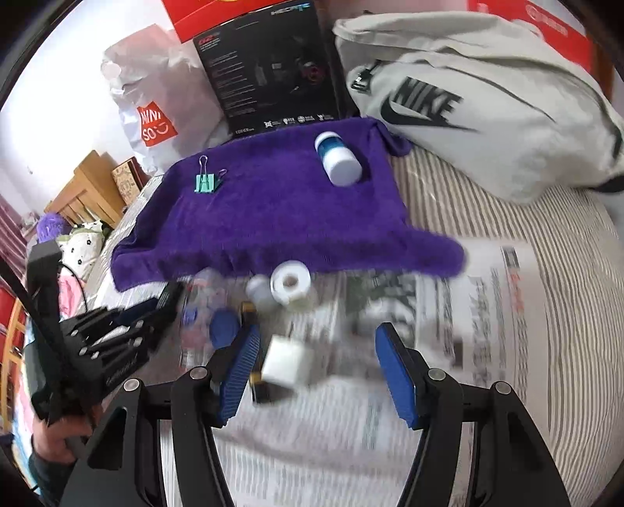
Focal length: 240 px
[request] I'd like the distance from the camera to point [494, 196].
a) 17.6 in
b) 3.7 in
c) 8.1 in
[reply] c)
[request] camera to point [335, 399] distance pls
a) 5.6 in
b) 9.7 in
[reply] a)
[request] How far from the camera would you say point [323, 373] is?
a) 6.1 in
b) 12.4 in
[reply] a)
[request] between point [492, 332] and point [155, 239] which is further from camera
a) point [492, 332]
b) point [155, 239]
[reply] b)
[request] Which one is closer up, point [413, 174] or point [160, 348]?
a) point [413, 174]
b) point [160, 348]
[reply] b)
[request] Calculate the distance from point [335, 399] to point [494, 196].
a) 5.8 in
b) 10.1 in
c) 3.3 in
[reply] b)
